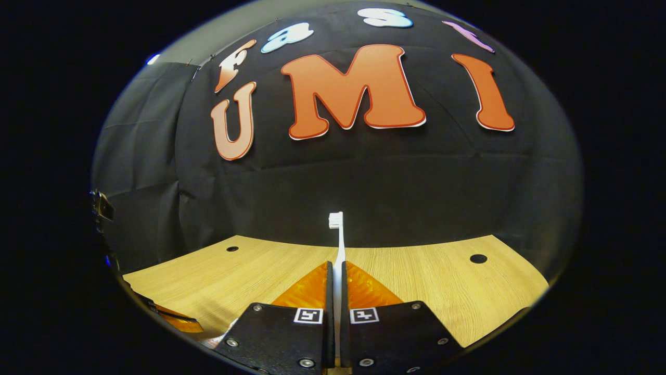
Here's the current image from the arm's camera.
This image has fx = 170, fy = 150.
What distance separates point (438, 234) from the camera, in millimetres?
390 mm.
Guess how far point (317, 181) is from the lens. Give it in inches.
Roughly 18 in.
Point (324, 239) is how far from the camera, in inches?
Somewhere near 20 in.
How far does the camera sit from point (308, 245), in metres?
Looks like 0.54 m.
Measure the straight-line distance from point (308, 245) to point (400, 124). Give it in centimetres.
I'd say 49 cm.
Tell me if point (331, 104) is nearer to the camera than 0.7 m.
Yes.
